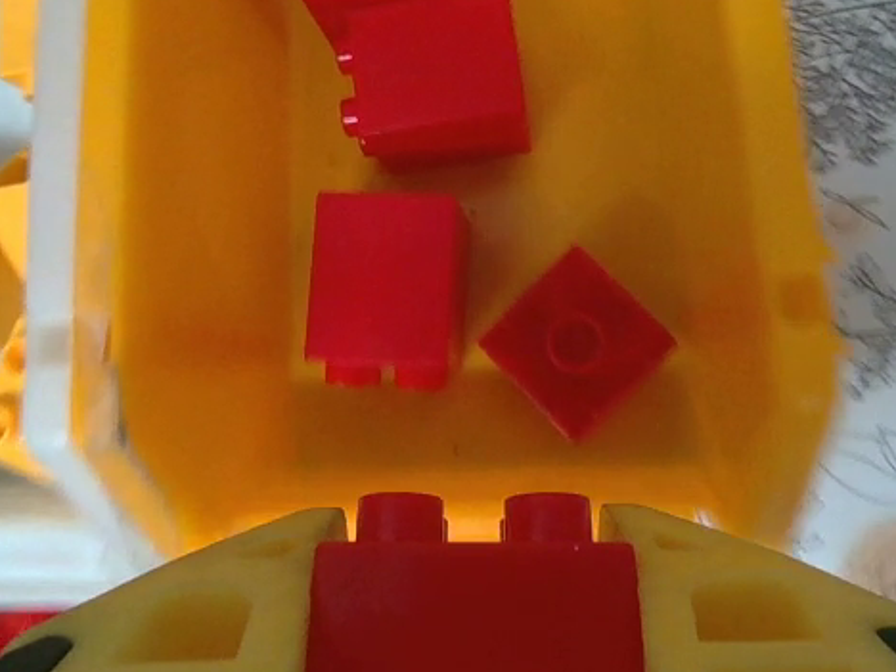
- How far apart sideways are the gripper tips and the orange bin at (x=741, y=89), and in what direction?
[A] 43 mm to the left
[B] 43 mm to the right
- [B]
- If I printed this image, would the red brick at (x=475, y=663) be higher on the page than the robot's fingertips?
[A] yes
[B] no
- [B]
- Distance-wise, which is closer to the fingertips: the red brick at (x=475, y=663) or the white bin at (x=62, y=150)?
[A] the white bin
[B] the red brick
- [B]
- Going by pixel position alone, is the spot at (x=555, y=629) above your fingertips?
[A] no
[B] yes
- [A]
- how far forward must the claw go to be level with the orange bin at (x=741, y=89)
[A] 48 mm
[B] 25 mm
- [A]
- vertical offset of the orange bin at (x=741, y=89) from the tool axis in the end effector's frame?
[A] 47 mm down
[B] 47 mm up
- [B]
